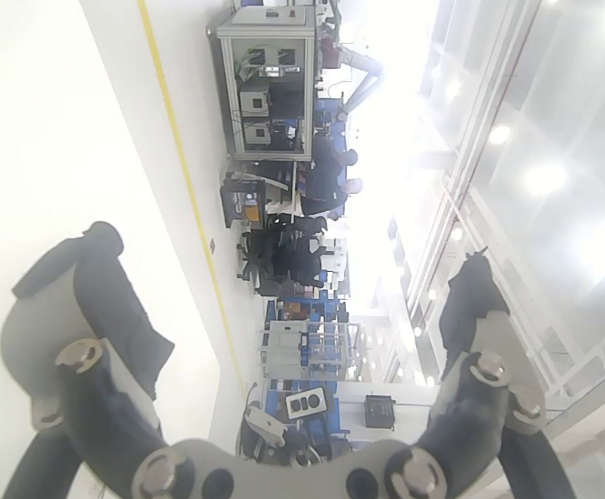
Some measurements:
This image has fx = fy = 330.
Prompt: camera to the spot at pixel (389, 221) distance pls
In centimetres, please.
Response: 737

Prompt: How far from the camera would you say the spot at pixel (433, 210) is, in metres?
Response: 7.40

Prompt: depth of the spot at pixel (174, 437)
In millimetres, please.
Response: 696

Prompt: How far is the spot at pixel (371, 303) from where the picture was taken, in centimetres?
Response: 751

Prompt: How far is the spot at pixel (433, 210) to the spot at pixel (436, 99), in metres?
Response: 2.32

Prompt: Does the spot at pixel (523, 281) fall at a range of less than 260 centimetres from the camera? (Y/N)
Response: N

